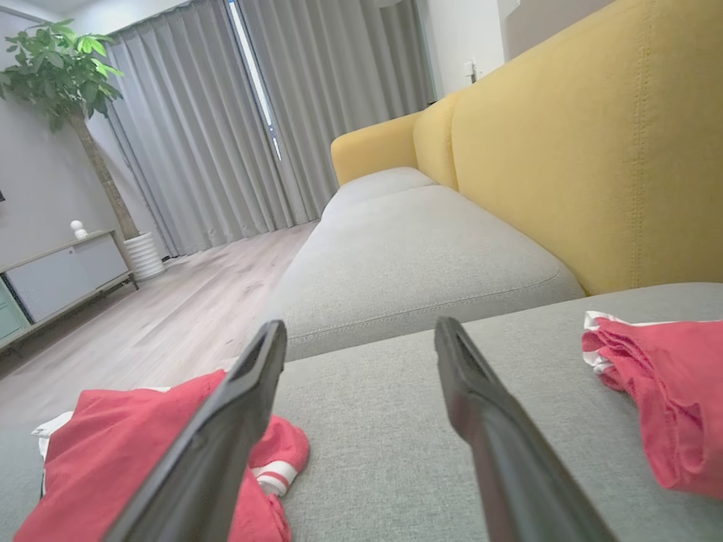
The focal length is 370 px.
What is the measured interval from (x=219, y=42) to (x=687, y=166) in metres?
3.72

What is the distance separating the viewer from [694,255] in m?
0.47

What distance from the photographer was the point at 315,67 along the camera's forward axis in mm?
3303

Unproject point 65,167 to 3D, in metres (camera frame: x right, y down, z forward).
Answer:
(-2.305, -0.809, 2.869)

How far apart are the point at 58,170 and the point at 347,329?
3288 millimetres

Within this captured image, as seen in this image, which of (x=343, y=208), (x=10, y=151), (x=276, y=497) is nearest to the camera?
(x=276, y=497)

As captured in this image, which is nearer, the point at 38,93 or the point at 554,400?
the point at 554,400

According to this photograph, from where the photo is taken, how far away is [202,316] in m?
1.83

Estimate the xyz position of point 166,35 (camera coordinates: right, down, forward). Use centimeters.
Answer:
(-166.8, -201.4, 325.3)

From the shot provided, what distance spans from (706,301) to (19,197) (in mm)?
3386

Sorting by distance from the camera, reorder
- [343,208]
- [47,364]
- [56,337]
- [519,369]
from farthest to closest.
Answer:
[56,337] > [47,364] > [343,208] > [519,369]

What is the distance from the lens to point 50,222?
2605 millimetres

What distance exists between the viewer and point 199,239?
3.78 m

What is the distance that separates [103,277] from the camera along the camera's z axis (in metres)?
2.52

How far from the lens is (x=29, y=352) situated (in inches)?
80.26

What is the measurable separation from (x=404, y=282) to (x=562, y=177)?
30.2 centimetres

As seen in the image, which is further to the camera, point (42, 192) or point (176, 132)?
point (176, 132)

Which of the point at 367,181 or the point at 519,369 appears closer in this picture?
the point at 519,369

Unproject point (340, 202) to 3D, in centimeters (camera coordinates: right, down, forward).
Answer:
(-10.0, -32.3, 180.6)

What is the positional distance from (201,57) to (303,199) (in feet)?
4.78

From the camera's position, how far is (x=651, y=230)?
1.565ft

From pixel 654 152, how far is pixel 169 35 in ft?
12.84

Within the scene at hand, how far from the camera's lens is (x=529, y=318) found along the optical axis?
1.282 ft
